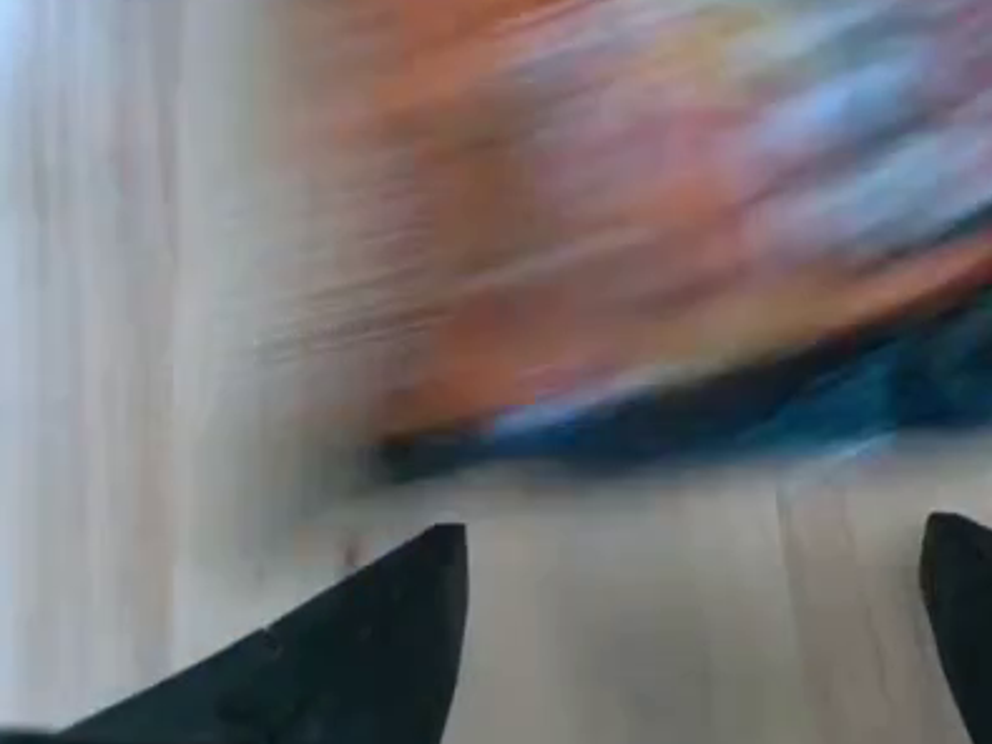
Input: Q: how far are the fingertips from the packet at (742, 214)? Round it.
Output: The packet at (742, 214) lies roughly 0.05 meters from the fingertips.
